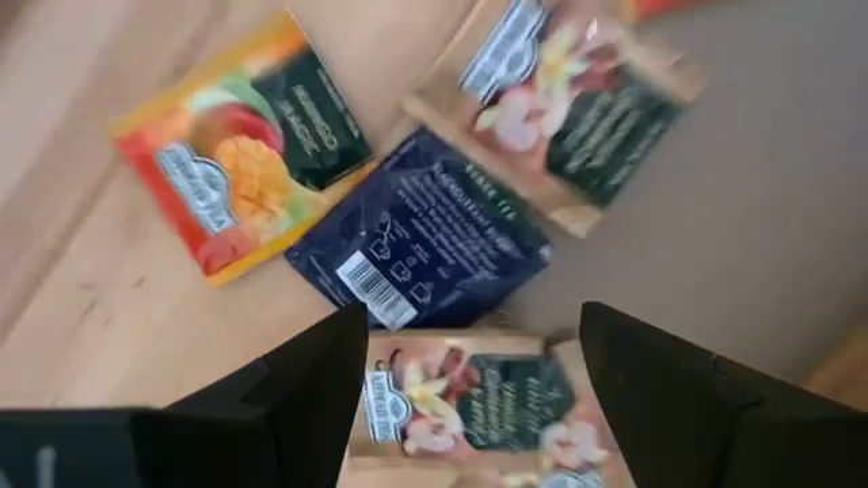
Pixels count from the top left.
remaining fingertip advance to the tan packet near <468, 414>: 0.04 m.
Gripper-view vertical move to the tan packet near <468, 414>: Down.
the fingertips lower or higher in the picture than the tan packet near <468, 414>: Higher.
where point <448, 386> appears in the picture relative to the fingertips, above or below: Below.
